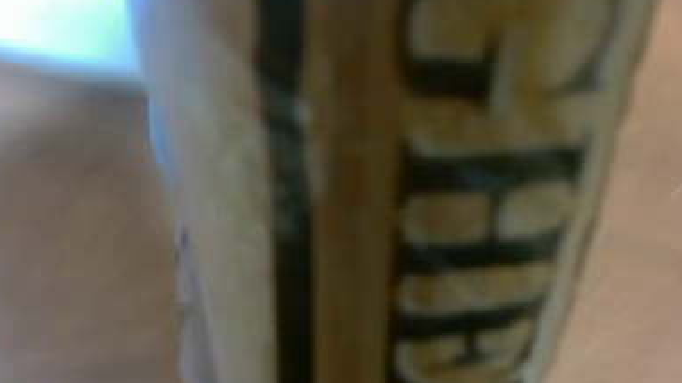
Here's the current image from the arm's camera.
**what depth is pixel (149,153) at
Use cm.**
About 21.5 centimeters from the camera.

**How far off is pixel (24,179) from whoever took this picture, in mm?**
Somewhere near 198 millimeters.

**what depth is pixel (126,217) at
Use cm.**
Roughly 21.0 centimeters.

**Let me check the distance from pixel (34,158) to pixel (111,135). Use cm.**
Around 2.5 centimeters.

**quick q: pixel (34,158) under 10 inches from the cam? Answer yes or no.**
yes

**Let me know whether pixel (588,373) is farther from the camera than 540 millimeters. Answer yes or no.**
no

